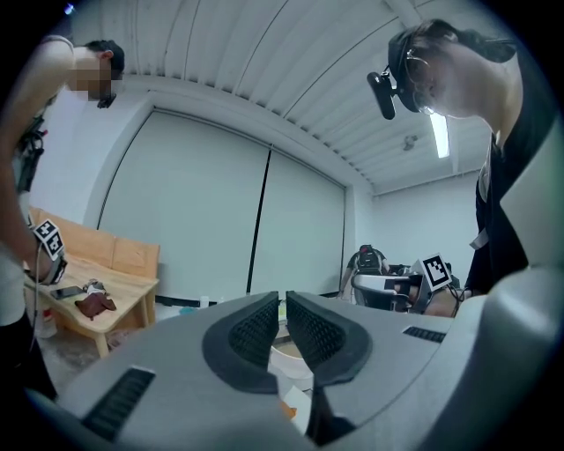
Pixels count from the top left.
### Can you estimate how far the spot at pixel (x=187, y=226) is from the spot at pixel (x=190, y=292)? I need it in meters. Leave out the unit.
0.661

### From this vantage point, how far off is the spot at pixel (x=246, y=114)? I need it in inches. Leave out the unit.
51.7

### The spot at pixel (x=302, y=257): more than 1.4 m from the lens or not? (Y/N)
Y

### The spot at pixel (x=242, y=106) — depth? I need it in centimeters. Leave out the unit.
127.7

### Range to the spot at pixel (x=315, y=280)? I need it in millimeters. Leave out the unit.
1898

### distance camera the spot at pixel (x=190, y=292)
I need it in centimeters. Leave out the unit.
111.0

